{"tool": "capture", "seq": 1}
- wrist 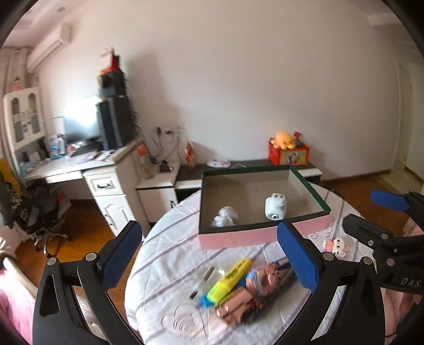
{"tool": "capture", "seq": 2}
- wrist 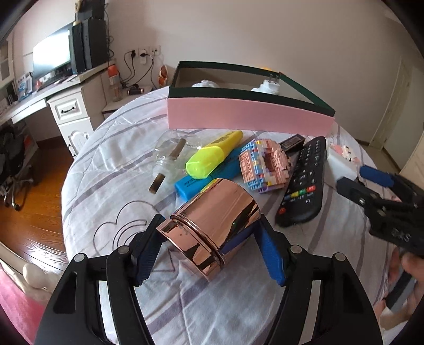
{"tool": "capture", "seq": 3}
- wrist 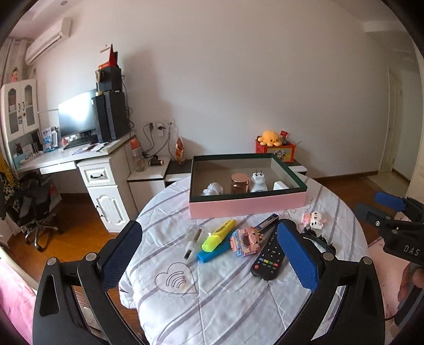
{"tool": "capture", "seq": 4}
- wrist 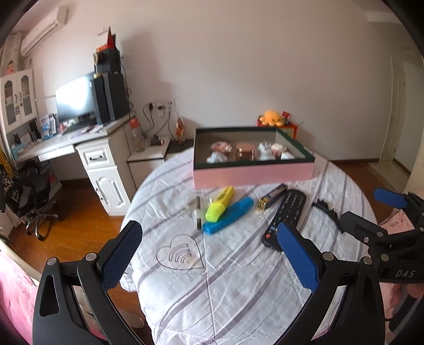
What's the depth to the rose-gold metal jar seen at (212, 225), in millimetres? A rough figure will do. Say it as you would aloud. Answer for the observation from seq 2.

eighty-two millimetres

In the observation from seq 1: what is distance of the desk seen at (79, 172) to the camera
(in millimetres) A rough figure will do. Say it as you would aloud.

eight hundred fifty-eight millimetres

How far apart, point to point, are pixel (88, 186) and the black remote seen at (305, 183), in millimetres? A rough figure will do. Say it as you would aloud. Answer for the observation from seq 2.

two hundred five millimetres

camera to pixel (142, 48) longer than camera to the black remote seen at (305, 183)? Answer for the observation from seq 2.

yes

